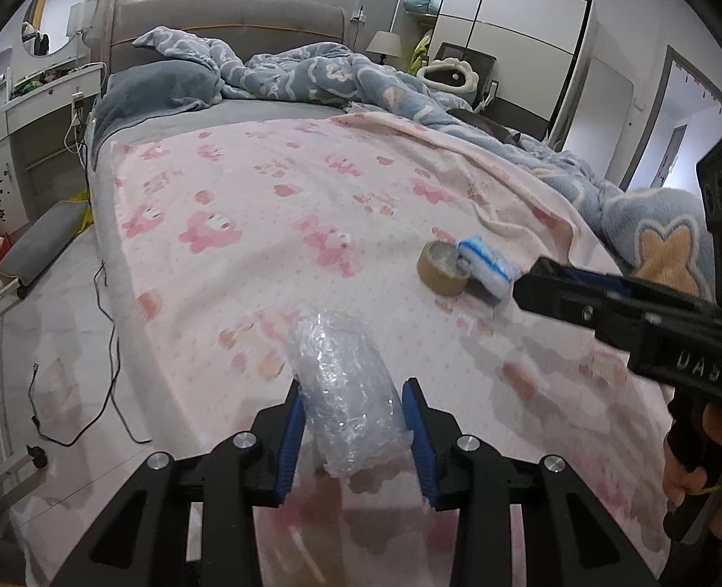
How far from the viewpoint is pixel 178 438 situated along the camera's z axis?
129 millimetres

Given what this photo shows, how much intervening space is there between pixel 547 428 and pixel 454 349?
0.084 metres

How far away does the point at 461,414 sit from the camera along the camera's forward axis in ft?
0.495

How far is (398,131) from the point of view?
0.473m

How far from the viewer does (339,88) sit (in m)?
0.695

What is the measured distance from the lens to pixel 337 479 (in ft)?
0.388

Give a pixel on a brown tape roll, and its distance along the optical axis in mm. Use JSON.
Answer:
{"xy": [443, 268], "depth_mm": 216}

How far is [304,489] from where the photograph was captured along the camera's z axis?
114mm

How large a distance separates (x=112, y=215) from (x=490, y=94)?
2178 mm

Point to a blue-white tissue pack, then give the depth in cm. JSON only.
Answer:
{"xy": [487, 263], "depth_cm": 21.4}

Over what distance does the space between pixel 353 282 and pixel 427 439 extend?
145mm

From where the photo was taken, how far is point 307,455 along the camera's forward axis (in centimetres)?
12.4

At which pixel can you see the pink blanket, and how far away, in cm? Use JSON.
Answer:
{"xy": [270, 214], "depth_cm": 25.9}

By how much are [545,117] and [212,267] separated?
2194 millimetres

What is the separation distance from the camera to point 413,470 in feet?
0.409

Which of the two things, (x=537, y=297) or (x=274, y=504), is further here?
(x=537, y=297)

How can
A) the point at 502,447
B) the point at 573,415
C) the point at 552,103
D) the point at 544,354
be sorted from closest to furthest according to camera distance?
1. the point at 502,447
2. the point at 573,415
3. the point at 544,354
4. the point at 552,103

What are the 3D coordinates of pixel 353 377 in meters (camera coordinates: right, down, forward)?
(-0.003, 0.029, 0.102)

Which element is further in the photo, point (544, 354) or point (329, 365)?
point (544, 354)

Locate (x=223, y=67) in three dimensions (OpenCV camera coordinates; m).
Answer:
(-0.465, -0.790, 0.739)
